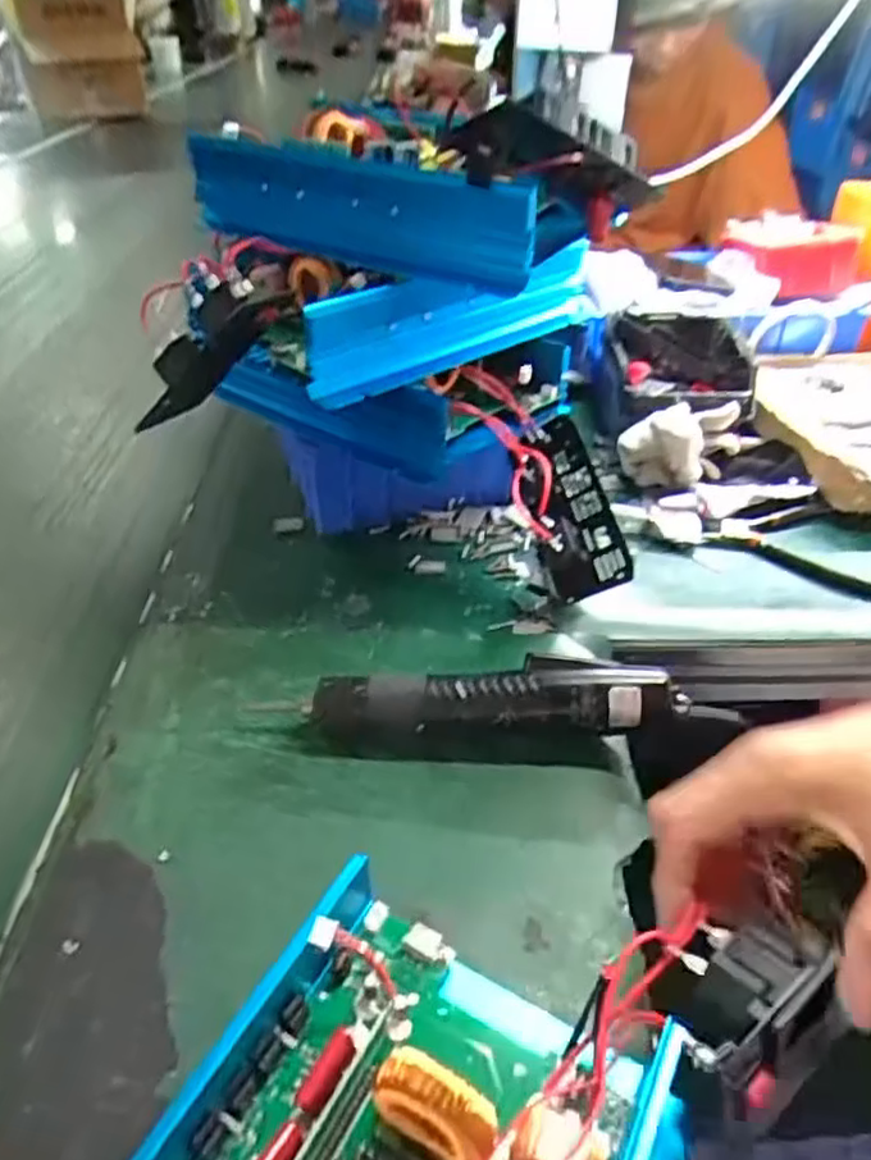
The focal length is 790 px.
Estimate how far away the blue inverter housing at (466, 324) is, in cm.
53.4
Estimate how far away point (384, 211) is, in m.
0.476
